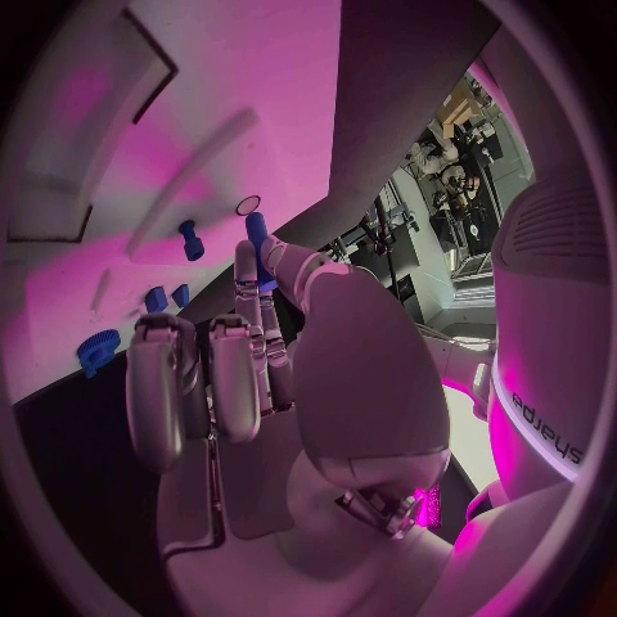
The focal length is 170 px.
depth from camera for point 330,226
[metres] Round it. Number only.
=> 0.42
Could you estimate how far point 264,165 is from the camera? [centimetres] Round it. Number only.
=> 10
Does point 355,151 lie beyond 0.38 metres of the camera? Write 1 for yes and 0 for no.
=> 0
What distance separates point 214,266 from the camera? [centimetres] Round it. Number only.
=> 20
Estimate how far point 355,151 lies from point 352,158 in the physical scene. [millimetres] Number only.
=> 14
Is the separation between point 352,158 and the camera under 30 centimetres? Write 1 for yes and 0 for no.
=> 1
